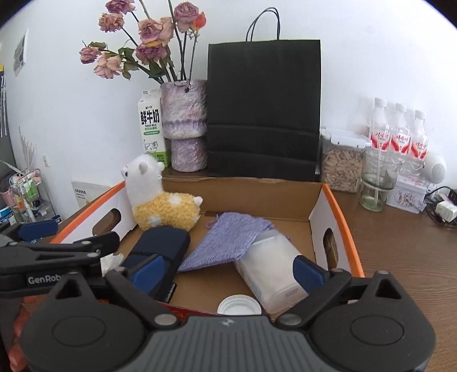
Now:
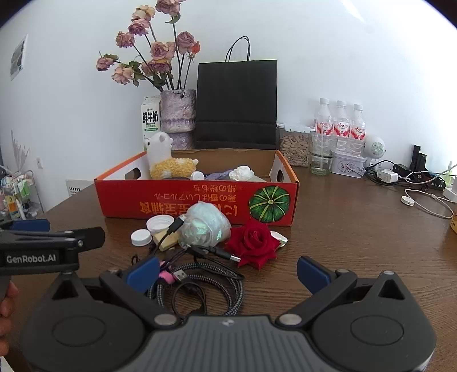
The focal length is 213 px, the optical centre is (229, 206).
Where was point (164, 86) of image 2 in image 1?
[164, 77]
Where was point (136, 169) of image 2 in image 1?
[115, 210]
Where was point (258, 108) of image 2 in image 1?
[295, 109]
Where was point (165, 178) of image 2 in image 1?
[154, 226]
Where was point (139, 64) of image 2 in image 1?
[132, 51]
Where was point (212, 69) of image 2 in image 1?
[227, 52]
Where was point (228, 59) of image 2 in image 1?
[250, 38]
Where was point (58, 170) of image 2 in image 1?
[63, 171]
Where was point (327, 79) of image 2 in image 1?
[383, 73]
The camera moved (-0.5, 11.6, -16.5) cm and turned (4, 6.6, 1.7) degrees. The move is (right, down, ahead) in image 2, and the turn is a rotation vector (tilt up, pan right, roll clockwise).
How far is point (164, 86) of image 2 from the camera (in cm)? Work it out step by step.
Match in image 1: (164, 77)
Lens distortion: too large to triangulate
Depth ≈ 63.5 cm
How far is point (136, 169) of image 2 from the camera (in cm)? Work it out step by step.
Match in image 1: (115, 210)
Lens distortion: too large to triangulate
Depth ≈ 43.6 cm
